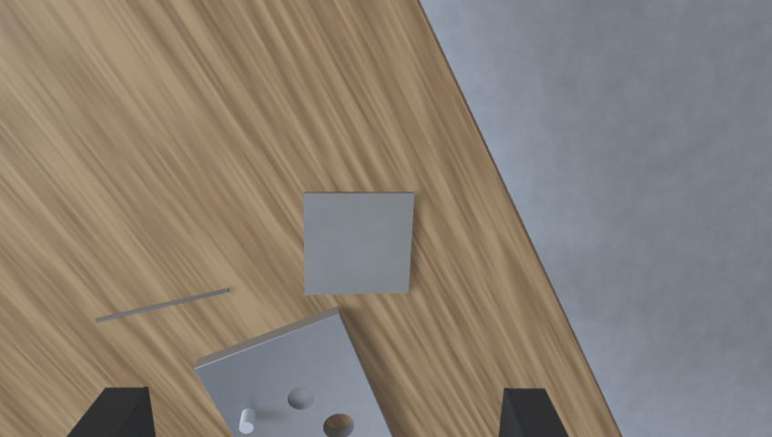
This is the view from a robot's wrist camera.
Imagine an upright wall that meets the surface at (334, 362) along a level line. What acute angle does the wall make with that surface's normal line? 0°
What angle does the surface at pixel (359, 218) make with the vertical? 90°
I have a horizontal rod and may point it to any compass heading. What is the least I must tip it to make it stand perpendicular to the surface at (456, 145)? 90°
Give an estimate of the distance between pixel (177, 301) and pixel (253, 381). 3 inches
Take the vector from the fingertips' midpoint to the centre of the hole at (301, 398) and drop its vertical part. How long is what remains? 5 inches
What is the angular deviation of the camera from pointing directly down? 20°
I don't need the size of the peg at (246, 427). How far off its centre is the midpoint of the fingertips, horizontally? 6 inches
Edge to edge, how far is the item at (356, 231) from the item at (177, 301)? 2 inches
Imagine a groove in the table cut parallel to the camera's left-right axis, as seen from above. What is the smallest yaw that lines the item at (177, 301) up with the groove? 11°
